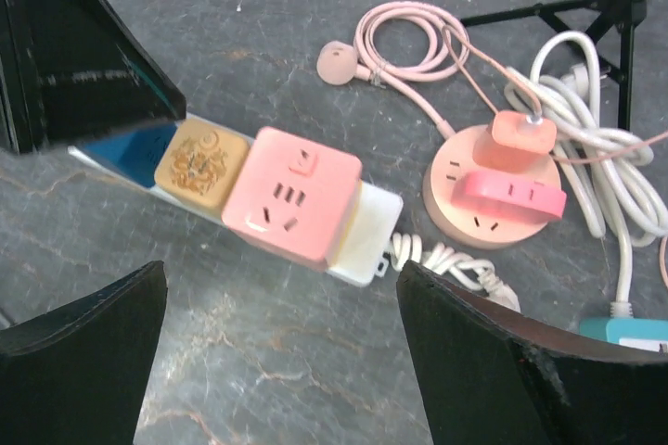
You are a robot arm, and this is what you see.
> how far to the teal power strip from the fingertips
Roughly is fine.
294 mm
